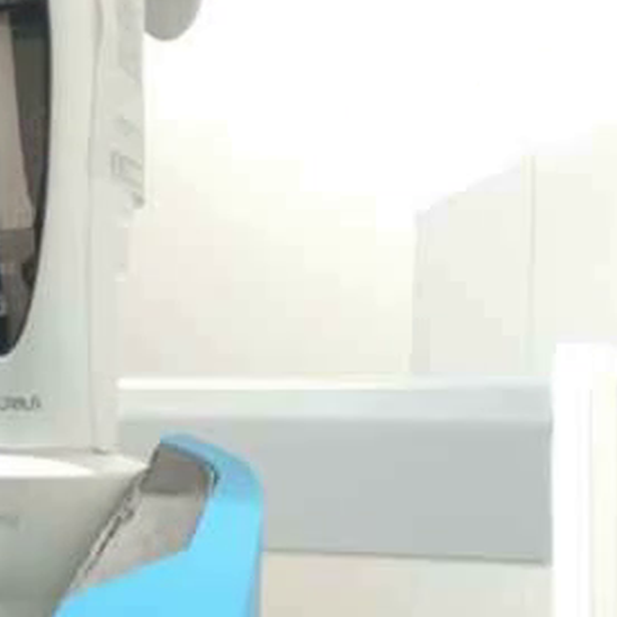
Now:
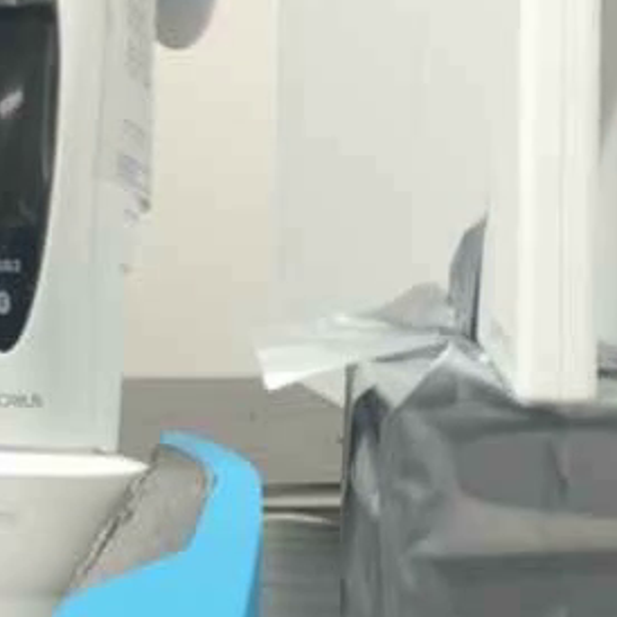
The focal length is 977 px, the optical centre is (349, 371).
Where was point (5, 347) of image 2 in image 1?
moved
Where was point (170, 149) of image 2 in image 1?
[339, 575]
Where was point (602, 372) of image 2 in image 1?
out of view
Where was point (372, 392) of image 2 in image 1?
out of view
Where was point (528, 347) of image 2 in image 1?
out of view
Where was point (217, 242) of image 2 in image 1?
out of view
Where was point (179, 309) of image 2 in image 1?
out of view
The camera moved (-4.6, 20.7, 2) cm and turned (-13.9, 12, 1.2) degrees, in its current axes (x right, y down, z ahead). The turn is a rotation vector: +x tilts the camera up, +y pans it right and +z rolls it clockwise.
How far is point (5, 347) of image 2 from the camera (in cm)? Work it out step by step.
Same point in image 1: it moved, so can't triangulate
Depth: about 12.4 cm
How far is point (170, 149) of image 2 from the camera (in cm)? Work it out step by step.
Same point in image 1: (339, 575)
Lens distortion: small
Corrected for the turn = (339, 575) rotated by (13.9, -12, -1.2) degrees = (134, 339)
Disparity in y = 339 - 149 = 190 px
Pixels from centre = 339 - 371 = -32 px
Depth = (focal length * move down - pixels from centre * move ahead) / disparity = (977 * 20.7 - (-32) * 2) / 190 = (20223.9 - (-64)) / 190 = 20287.9 / 190 = 106.8 cm
